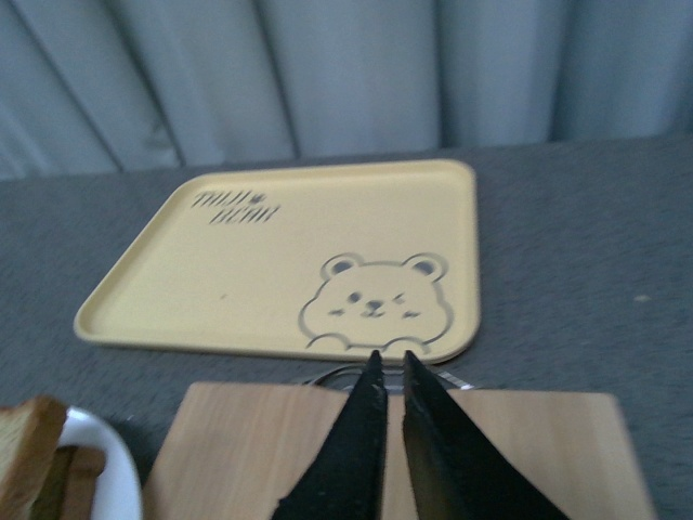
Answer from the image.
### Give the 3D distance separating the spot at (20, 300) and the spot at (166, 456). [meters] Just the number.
0.276

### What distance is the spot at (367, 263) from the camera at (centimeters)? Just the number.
33.8

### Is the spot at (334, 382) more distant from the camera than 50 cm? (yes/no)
no

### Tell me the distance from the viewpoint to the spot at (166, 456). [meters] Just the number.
0.233

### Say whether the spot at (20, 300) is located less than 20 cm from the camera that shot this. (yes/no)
no

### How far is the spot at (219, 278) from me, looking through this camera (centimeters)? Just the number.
36.3

